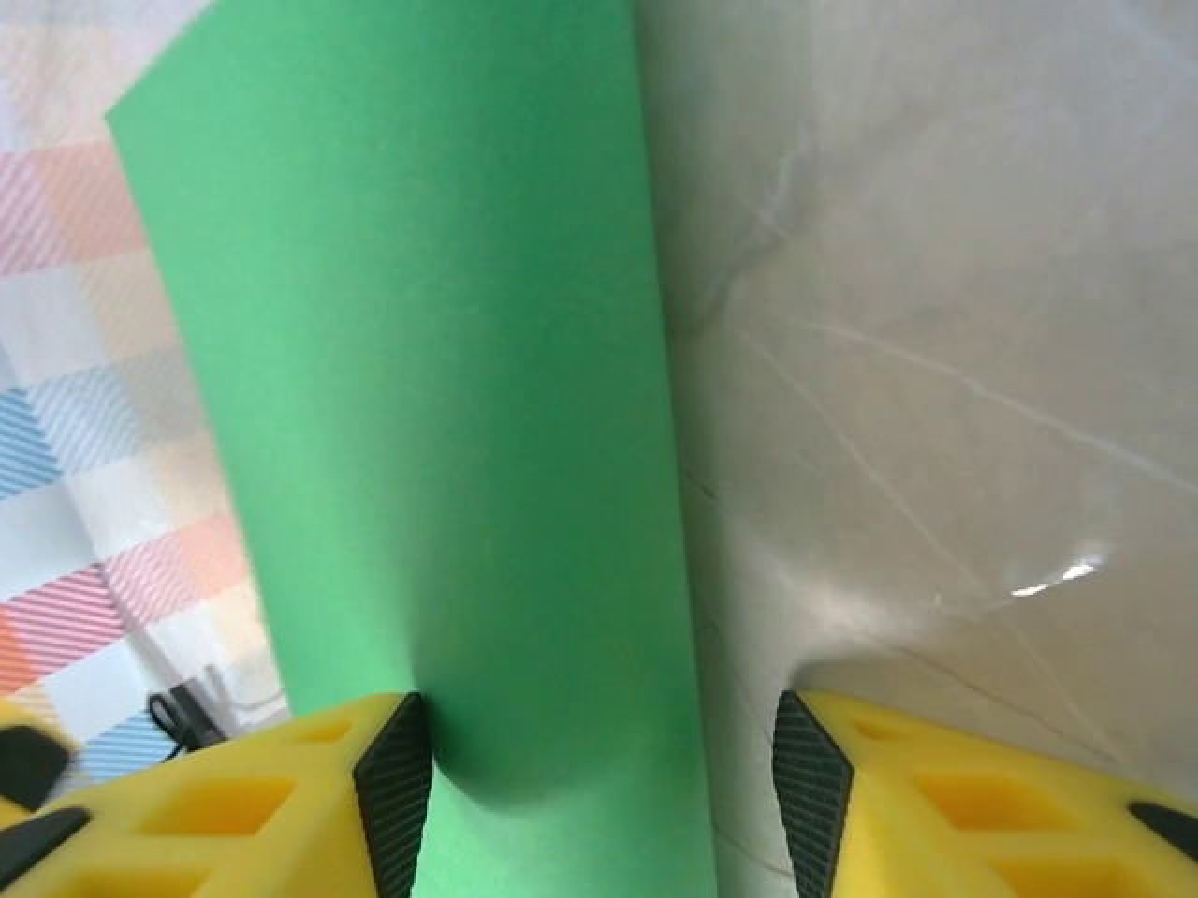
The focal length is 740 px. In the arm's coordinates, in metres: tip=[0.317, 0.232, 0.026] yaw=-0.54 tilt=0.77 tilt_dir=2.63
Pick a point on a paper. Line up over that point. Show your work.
Paper: at (450, 412)
Where the gripper would land: (601, 728)
Gap right in the image ≈ -0.015 m
Gap up in the image ≈ 0.041 m
Image right, in the arm's axes = (cos(yaw), sin(yaw)) = (cos(-0.54), sin(-0.54)) = (0.858, -0.514)
Image up, in the arm's axes = (-sin(yaw), cos(yaw)) = (0.514, 0.858)
Move = gap right · image right + gap up · image up = -0.015 · (0.858, -0.514) + 0.041 · (0.514, 0.858) = (0.008, 0.043) m
Goal = tip + move = (0.317, 0.232) + (0.008, 0.043) = (0.325, 0.275) m
Length of the move = √(0.008² + 0.043²) = 0.044 m
Already lined up (within 0.02 m)? 0.044 ≥ 0.02, so no
